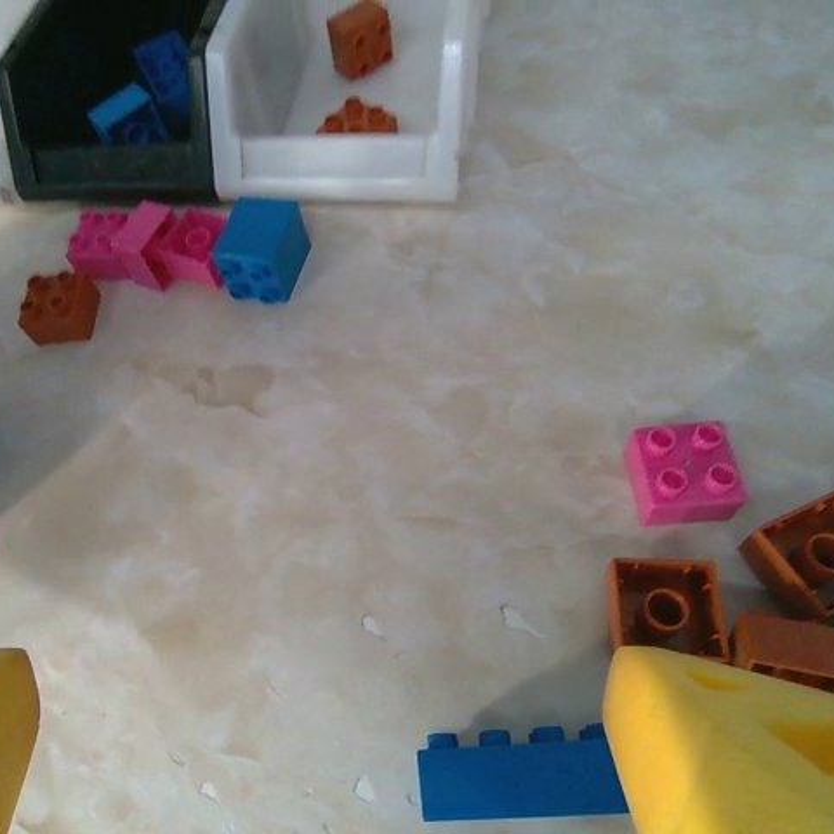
Horizontal move in the image needed to bring the pink lego at pixel (x=683, y=468) to the blue lego at pixel (x=261, y=251): left.
Sliding the pink lego at pixel (x=683, y=468) over to the blue lego at pixel (x=261, y=251) would move it in the image in this vertical direction: up.
